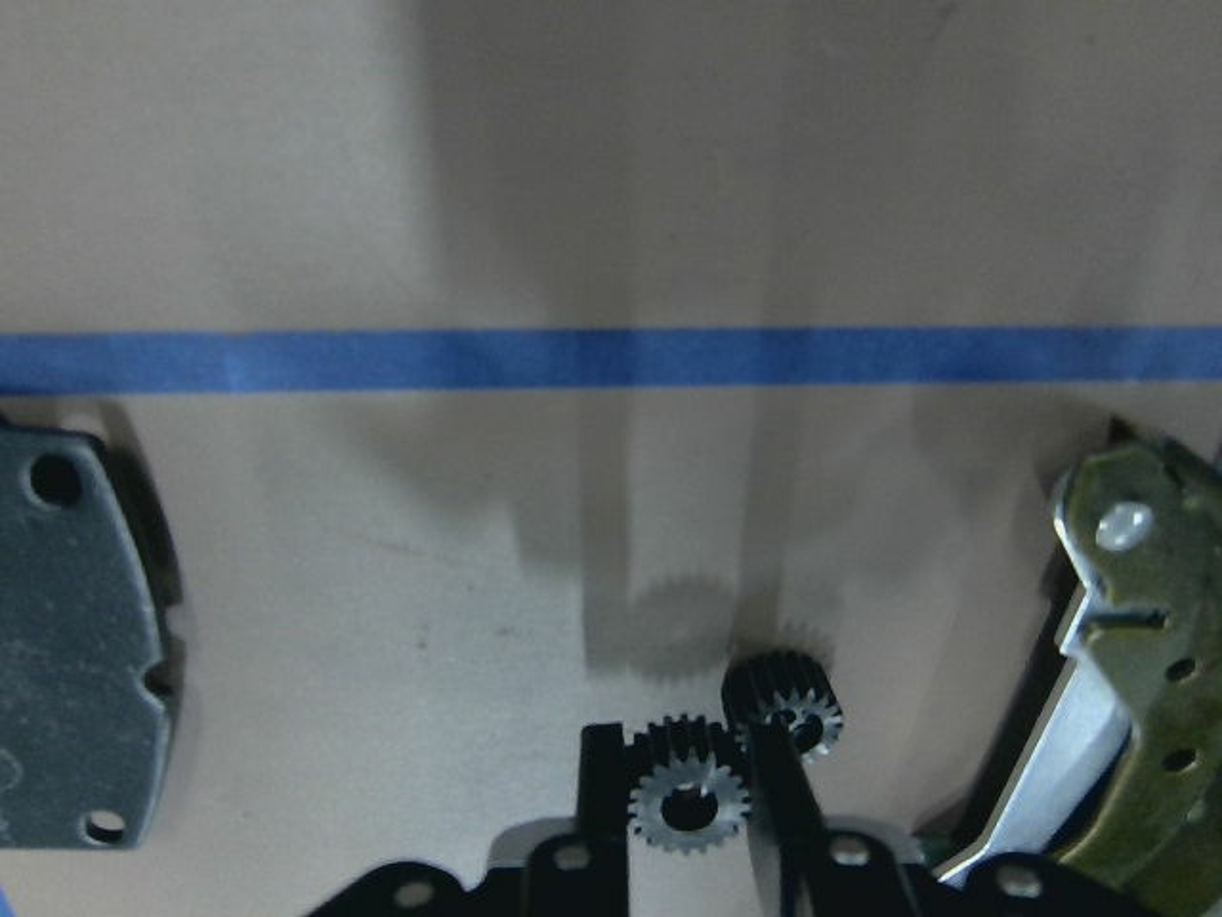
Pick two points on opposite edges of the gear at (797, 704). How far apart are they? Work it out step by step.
Real size: about 2.3 cm
Opposite edges: (724, 681), (842, 718)
Apparent size = sqrt((842 - 724)^2 + (718 - 681)^2) = 124 px
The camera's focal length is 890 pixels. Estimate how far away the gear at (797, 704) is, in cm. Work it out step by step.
Distance = focal length * real size / apparent size = 890 * 2.3 / 124 = 16.5 cm
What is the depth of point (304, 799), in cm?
17.8
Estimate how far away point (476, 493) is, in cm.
14.7
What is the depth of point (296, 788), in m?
0.176
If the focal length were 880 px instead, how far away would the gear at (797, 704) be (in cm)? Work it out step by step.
Distance = focal length * real size / apparent size = 880 * 2.3 / 124 = 16.3 cm
